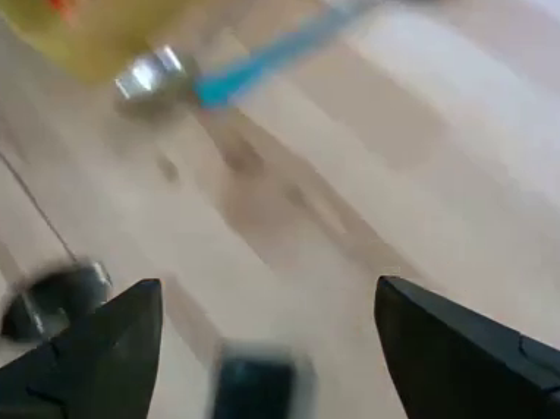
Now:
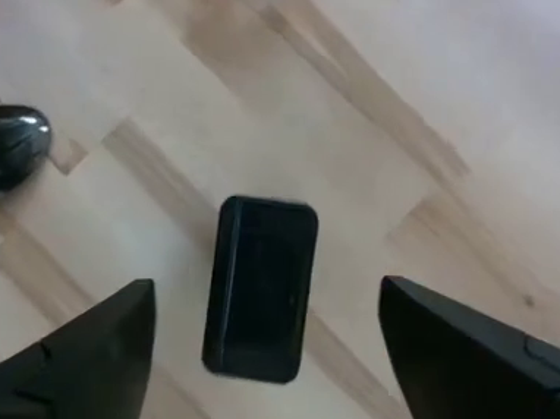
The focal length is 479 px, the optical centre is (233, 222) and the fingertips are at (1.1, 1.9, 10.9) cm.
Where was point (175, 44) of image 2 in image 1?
[216, 220]
